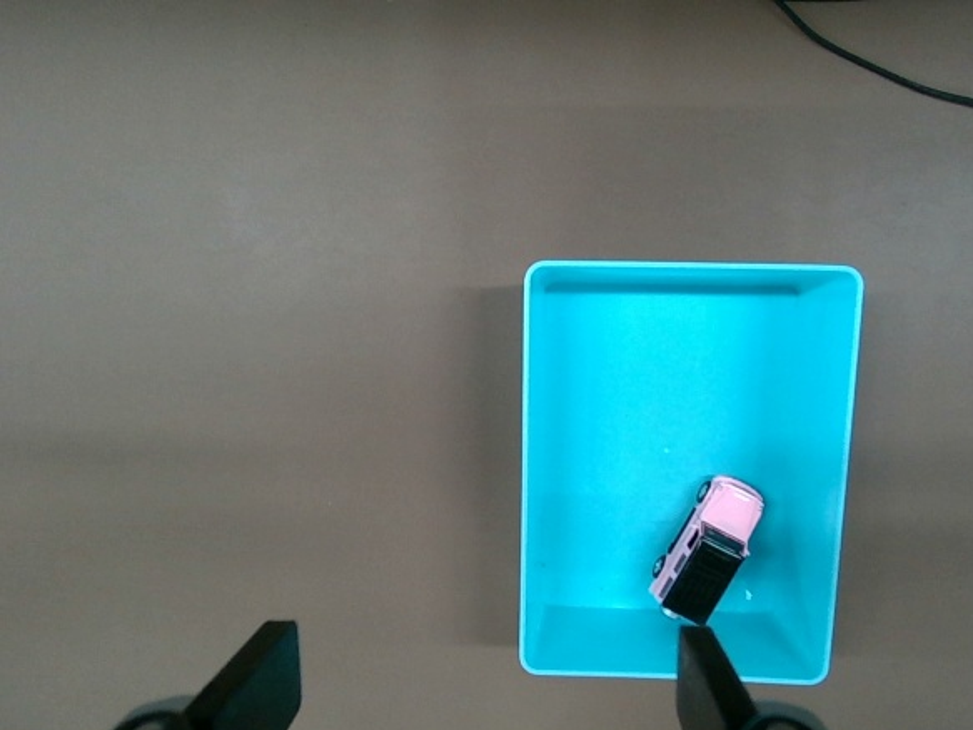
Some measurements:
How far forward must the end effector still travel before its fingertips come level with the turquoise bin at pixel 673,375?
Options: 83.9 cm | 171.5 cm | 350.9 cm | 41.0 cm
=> 41.0 cm
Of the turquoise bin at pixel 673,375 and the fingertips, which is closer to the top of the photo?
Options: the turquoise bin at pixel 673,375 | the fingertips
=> the turquoise bin at pixel 673,375
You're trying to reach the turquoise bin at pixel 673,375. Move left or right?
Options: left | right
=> right
